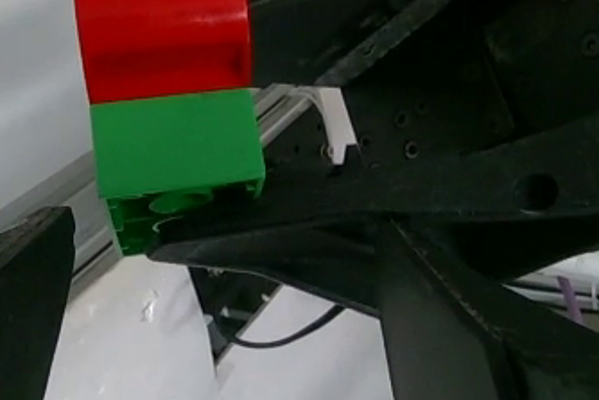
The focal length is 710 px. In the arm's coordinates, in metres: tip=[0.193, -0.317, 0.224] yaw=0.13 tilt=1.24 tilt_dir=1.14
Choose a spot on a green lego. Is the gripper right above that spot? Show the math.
Green lego: pixel (169, 151)
Going straight down, the gripper lands at: (218, 228)
Gap right in the image ≈ -0.018 m
Gap up in the image ≈ 0.015 m
Image right, in the arm's axes = (cos(yaw), sin(yaw)) = (cos(0.13), sin(0.13)) = (0.992, 0.130)
Image up, in the arm's axes = (-sin(yaw), cos(yaw)) = (-0.130, 0.992)
Move = gap right · image right + gap up · image up = -0.018 · (0.992, 0.130) + 0.015 · (-0.130, 0.992) = (-0.020, 0.013) m
New position = tip + move = (0.193, -0.317) + (-0.020, 0.013) = (0.173, -0.304) m
Length of the move = √((-0.020)² + 0.013²) = 0.024 m
Lined up (within 0.02 m)? 0.024 ≥ 0.02, so no
